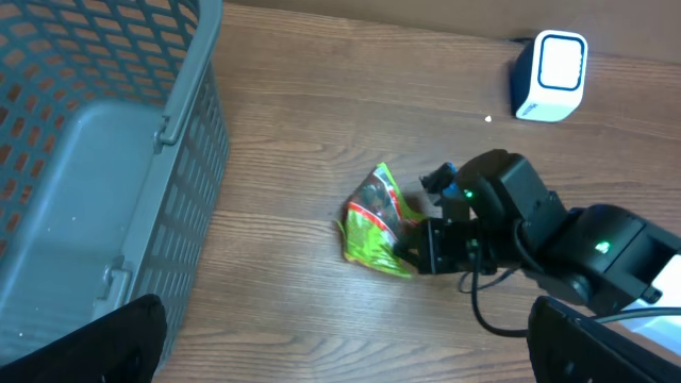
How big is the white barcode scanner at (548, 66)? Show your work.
Physical size ≈ 14.1 cm
Edges: (543, 120), (553, 30)
Size in the image = √((553 - 543)² + (120 - 30)²) = 91 px
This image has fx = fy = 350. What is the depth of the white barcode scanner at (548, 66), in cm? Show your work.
Distance from the camera = focal length · physical size / size in the image = 350 · 14.1 / 91 = 54.2 cm
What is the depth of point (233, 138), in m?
0.55
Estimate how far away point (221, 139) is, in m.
0.44
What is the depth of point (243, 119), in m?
0.56
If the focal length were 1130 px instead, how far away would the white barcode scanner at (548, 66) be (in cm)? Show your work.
Distance from the camera = focal length · physical size / size in the image = 1130 · 14.1 / 91 = 175.1 cm
